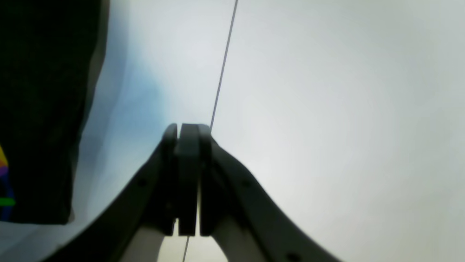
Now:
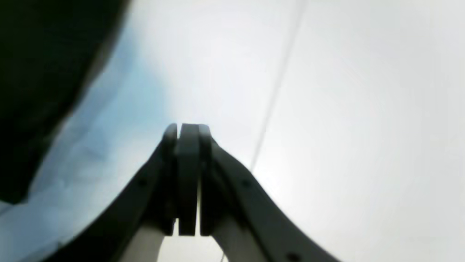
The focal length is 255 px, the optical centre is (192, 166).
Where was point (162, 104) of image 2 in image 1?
[113, 95]
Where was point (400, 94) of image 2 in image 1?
[348, 68]
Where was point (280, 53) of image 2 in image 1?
[226, 36]
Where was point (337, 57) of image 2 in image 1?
[282, 36]
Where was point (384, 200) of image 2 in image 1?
[343, 174]
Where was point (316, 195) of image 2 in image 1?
[276, 175]
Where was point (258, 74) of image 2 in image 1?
[205, 59]
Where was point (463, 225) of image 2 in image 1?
[422, 192]
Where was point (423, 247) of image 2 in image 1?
[386, 217]
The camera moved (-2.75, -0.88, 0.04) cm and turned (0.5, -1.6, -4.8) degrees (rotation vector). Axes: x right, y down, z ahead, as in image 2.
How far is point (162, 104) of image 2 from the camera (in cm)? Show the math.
Same point in image 1: (113, 95)
Lens distortion: small
Without the rotation = (113, 95) rotated by (-0.5, 1.6, 4.8) degrees = (127, 92)
Disparity in x = 127 - 162 = -35 px
Pixels from centre = 127 - 192 = -65 px
Depth = (focal length · move right - pixels from centre · move ahead) / disparity = (255 · (-2.75) - (-65) · 0.04) / (-35) = (-701.25 - (-2.6)) / (-35) = -698.65 / (-35) = 20.0 cm
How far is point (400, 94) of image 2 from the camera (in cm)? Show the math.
Same point in image 1: (348, 68)
Lens distortion: small
Without the rotation = (348, 68) rotated by (-0.5, 1.6, 4.8) degrees = (365, 83)
Disparity in x = 365 - 400 = -35 px
Pixels from centre = 365 - 192 = 173 px
Depth = (focal length · move right - pixels from centre · move ahead) / disparity = (255 · (-2.75) - 173 · 0.04) / (-35) = (-701.25 - 6.92) / (-35) = -708.17 / (-35) = 20.2 cm
